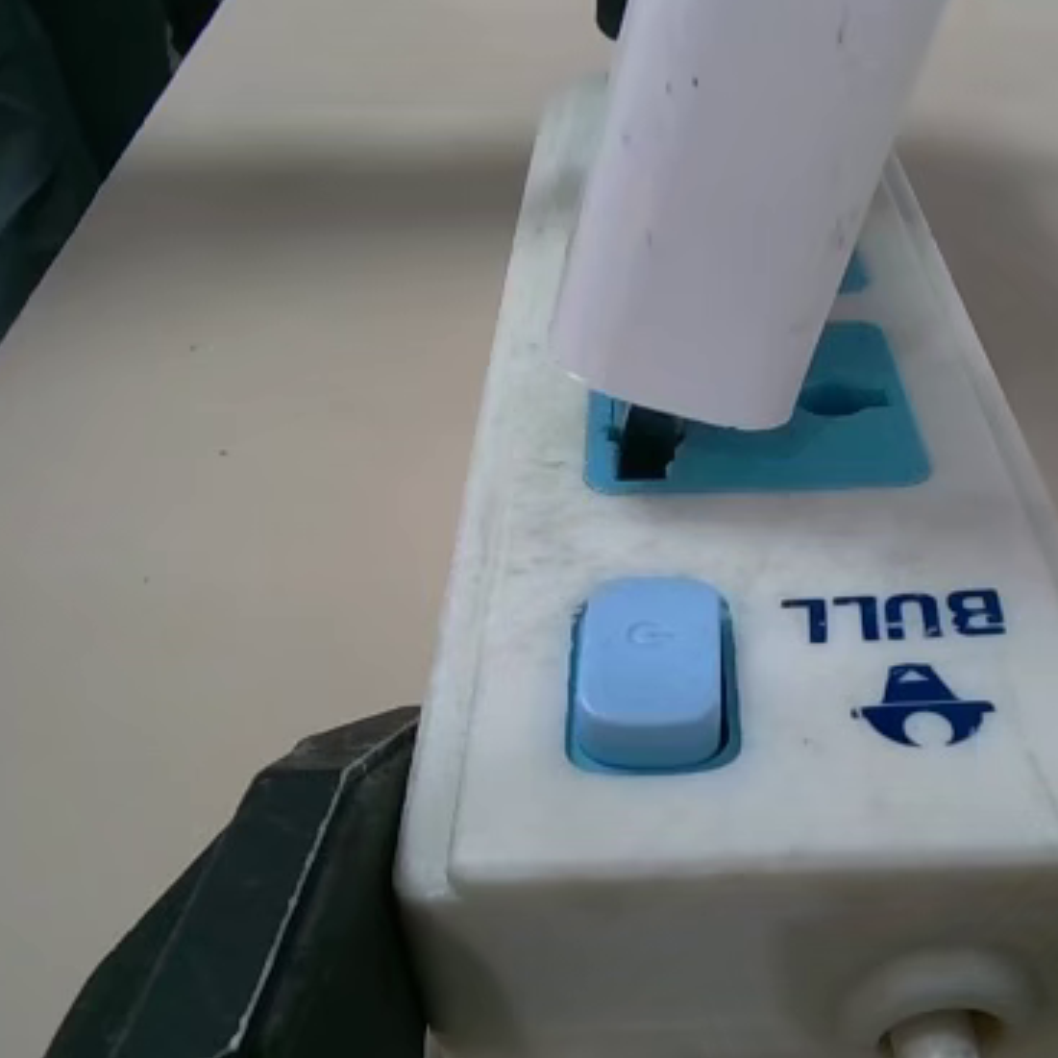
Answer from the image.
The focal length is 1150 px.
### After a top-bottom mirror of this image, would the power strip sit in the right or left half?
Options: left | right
right

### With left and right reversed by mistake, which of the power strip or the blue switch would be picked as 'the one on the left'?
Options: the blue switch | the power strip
the power strip

